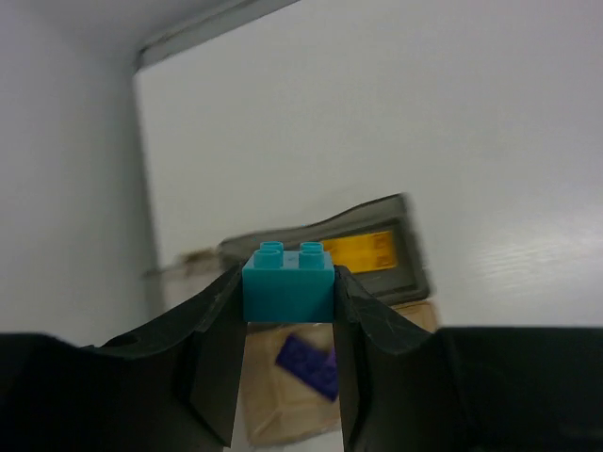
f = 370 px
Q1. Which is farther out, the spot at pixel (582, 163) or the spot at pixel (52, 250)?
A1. spot at pixel (52, 250)

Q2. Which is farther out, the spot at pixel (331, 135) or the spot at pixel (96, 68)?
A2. spot at pixel (96, 68)

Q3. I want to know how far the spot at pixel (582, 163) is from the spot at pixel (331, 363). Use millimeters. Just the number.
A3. 269

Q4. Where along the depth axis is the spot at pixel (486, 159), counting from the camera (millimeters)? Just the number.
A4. 324

